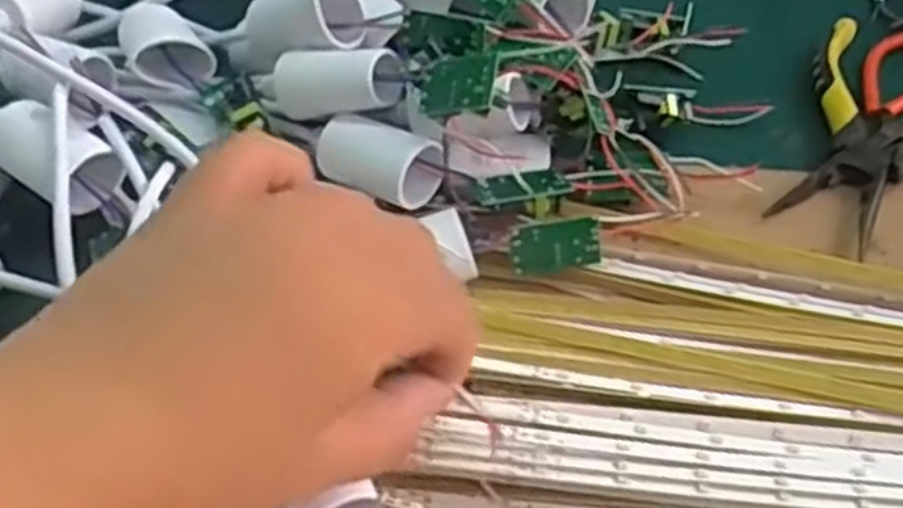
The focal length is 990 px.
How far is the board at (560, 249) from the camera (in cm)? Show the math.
Edge pixels: (509, 253), (600, 243)
Actual size ≈ 3.5 cm
Size in pixels = √((600 − 509)² + (253 − 243)²) = 92 px
Distance = focal length × actual size / size in pixels = 990 × 3.5 / 92 = 37.7 cm
